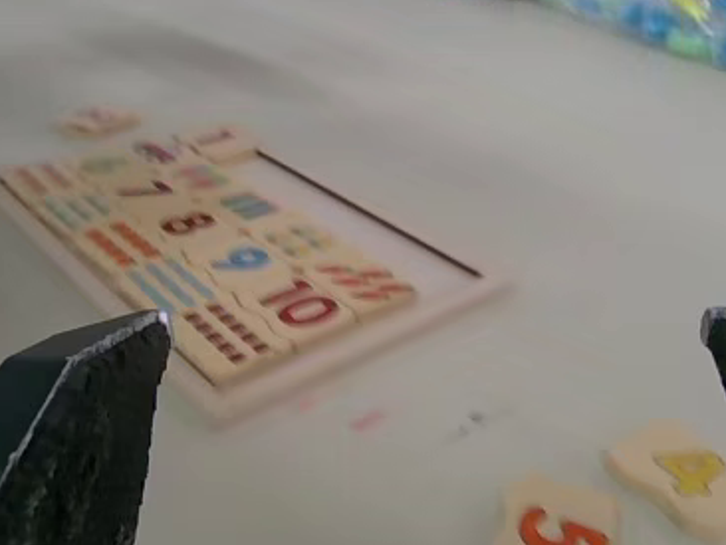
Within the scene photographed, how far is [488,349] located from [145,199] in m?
0.162

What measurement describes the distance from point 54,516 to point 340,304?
20.0cm

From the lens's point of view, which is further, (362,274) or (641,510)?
(362,274)

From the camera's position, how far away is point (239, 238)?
0.994 feet

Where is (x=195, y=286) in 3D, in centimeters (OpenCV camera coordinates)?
(-5.9, 0.5, 27.1)

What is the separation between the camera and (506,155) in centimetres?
39.9

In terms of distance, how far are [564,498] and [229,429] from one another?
0.093 metres

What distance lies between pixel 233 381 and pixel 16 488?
0.171 metres

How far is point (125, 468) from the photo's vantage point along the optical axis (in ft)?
0.280

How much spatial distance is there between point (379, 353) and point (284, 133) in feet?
0.636

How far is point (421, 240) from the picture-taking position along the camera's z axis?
316mm

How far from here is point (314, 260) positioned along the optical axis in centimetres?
29.1

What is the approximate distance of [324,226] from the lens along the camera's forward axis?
31.8 centimetres

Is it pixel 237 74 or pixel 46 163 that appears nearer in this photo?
pixel 46 163

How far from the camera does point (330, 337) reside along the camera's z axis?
0.253 m

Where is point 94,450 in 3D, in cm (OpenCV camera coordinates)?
(-2.7, 1.8, 7.6)

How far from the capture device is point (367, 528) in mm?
188

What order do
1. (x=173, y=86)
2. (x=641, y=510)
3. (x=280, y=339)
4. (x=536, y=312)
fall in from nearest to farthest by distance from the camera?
(x=641, y=510) → (x=280, y=339) → (x=536, y=312) → (x=173, y=86)

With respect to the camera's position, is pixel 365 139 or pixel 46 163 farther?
pixel 365 139

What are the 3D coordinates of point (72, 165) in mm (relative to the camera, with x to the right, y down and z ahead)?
(-133, -49, 354)

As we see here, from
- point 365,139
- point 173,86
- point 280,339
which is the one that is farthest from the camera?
point 173,86

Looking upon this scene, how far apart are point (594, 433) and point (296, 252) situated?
130 millimetres

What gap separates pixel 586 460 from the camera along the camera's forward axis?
0.212 metres
